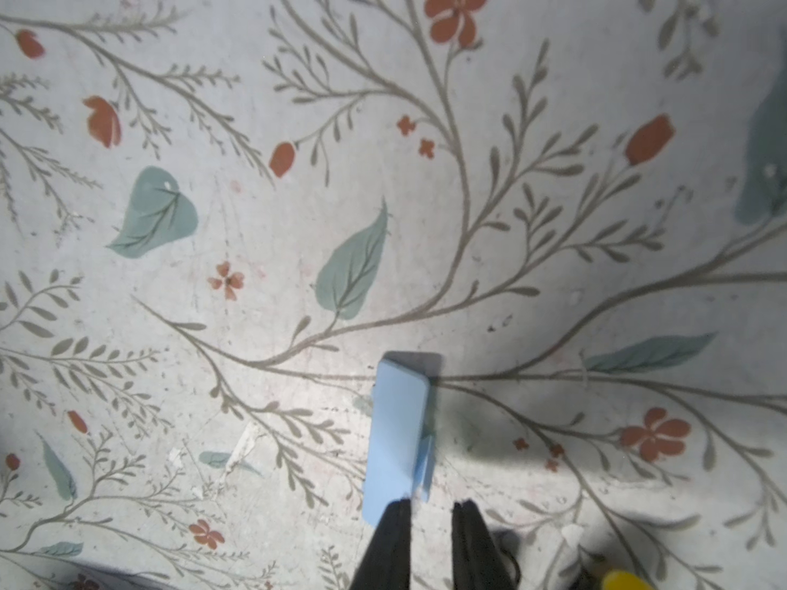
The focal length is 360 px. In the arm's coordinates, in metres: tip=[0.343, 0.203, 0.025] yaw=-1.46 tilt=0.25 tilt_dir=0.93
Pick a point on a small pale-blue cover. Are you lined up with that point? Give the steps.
Small pale-blue cover: pixel (398, 439)
Spot straight below the gripper: (447, 468)
Gap right in the picture ~ -0.015 m
Gap up in the picture ~ 0.010 m
Picture right, in the arm's axes = (cos(yaw), sin(yaw)) = (cos(-1.46), sin(-1.46)) = (0.111, -0.994)
Picture up, in the arm's axes = (-sin(yaw), cos(yaw)) = (0.994, 0.111)
Move = gap right * picture right + gap up * picture up = -0.015 * (0.111, -0.994) + 0.010 * (0.994, 0.111) = (0.008, 0.016) m
Target = tip + move = (0.343, 0.203) + (0.008, 0.016) = (0.351, 0.219) m
Length of the move = sqrt(0.008**2 + 0.016**2) = 0.018 m
Lined up (within 0.02 m)? 0.018 < 0.02, so yes
